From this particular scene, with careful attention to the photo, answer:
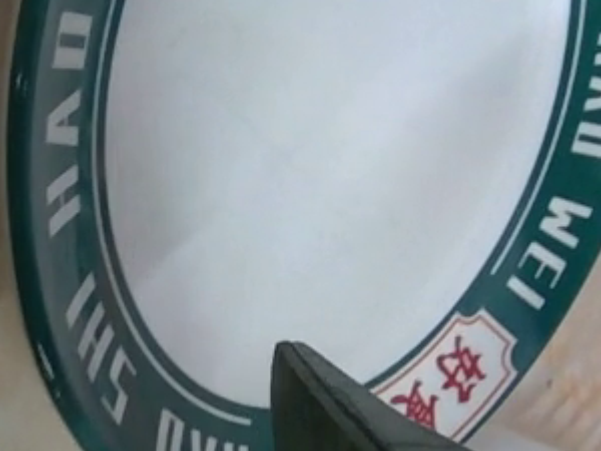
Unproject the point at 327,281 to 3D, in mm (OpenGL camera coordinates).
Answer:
(5, -14, -215)

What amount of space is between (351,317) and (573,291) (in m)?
0.073

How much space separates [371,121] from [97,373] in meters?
0.095

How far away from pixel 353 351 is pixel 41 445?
0.285ft

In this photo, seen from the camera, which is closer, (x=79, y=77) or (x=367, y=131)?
(x=79, y=77)

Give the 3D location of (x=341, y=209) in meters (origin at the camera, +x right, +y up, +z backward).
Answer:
(0.008, 0.004, -0.212)

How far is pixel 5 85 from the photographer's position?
0.137 metres

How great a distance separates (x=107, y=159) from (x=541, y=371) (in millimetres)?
218

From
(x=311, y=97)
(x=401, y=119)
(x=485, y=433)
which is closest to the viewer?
(x=311, y=97)

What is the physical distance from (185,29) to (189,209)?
0.036 metres

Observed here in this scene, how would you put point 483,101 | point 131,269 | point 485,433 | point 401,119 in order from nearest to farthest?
point 131,269
point 401,119
point 483,101
point 485,433

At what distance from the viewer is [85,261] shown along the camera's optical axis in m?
0.144

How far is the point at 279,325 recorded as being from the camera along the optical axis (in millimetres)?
206

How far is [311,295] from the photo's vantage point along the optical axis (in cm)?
21.2

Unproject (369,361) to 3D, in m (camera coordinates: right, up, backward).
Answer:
(0.016, -0.035, -0.229)

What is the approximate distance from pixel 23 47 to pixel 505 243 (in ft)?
0.550

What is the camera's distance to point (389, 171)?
22.2cm

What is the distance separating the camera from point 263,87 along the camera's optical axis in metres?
0.182

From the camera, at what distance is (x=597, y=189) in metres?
0.262

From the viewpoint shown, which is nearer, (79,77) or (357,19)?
(79,77)

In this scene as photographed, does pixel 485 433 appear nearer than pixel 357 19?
No

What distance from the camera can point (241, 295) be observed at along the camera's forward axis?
19.4 centimetres

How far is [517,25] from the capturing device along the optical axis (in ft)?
0.786
